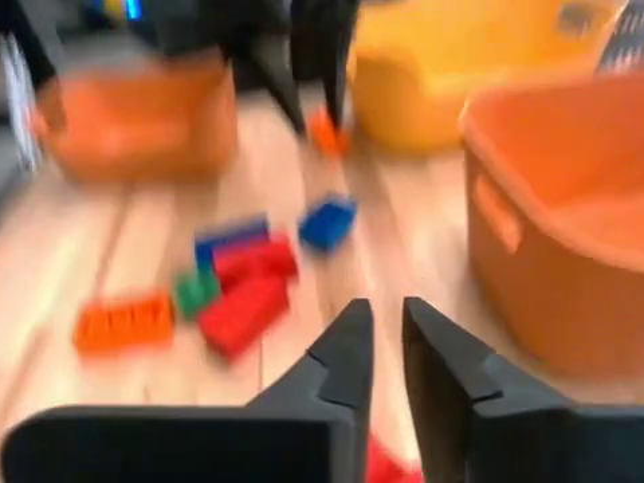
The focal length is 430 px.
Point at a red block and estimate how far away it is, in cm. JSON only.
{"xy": [238, 317], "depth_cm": 28.7}
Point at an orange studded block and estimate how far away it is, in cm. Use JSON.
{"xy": [130, 322], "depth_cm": 30.3}
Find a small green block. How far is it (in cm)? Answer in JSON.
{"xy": [196, 290], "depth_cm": 32.3}
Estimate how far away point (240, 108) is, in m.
0.605
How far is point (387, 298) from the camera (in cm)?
32.7
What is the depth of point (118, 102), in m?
0.549
